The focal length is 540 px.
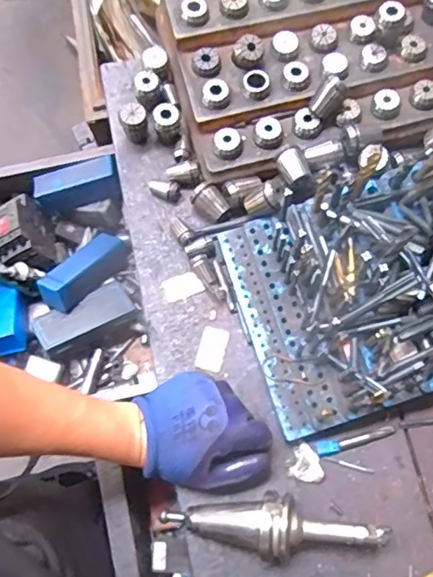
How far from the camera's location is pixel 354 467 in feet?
1.72

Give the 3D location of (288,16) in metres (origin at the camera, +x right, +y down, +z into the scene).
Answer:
(0.080, -0.297, 0.608)

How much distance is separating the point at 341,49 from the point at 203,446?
1.505 feet

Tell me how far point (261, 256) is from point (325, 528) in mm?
275

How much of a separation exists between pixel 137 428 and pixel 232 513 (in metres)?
0.12

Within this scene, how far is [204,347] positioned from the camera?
0.57 m

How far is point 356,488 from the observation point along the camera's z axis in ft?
1.70

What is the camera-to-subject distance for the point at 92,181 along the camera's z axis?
69.4 centimetres

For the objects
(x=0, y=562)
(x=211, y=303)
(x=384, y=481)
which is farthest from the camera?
(x=211, y=303)

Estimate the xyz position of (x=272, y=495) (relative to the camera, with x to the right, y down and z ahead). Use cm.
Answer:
(5.2, 19.2, 48.7)

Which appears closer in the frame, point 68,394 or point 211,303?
point 68,394

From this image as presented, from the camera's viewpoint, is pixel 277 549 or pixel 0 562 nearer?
pixel 0 562

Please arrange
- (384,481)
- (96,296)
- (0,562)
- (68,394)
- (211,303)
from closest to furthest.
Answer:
(0,562) → (68,394) → (384,481) → (211,303) → (96,296)

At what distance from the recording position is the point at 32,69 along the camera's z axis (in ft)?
5.22

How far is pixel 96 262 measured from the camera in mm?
701

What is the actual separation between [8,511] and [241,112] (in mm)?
449

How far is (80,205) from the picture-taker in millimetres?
718

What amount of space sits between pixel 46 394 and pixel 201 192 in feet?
0.88

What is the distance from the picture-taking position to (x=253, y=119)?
601mm

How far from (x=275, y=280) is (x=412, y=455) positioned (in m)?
0.23

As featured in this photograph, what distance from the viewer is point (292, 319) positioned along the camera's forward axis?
54.9cm

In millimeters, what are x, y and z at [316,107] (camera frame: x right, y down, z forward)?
(106, -191, 579)

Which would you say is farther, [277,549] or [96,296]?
[96,296]
